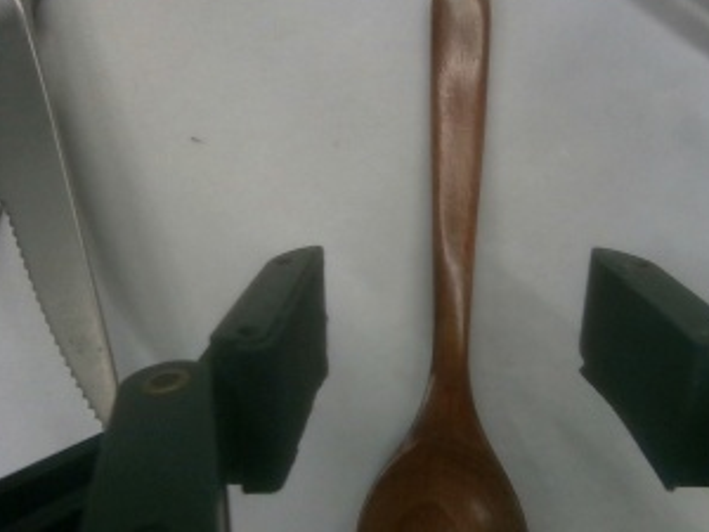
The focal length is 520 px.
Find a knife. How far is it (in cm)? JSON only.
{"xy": [17, 126], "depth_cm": 13.1}
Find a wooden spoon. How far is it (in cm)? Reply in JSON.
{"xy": [440, 490], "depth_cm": 11.8}
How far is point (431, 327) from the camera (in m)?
0.135
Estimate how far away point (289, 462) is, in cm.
7.8
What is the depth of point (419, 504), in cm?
11.8
